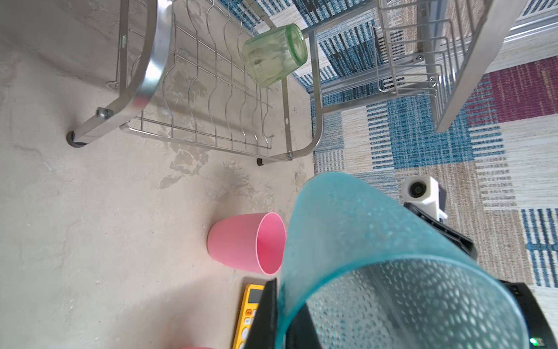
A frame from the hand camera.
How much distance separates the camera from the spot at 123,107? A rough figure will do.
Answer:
16 centimetres
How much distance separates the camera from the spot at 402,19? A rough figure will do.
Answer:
54 centimetres
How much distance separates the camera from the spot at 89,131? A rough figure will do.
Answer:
19 centimetres
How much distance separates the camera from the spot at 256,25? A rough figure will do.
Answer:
52 centimetres
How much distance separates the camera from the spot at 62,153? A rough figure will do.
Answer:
21 centimetres
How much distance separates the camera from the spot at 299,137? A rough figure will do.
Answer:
69 centimetres
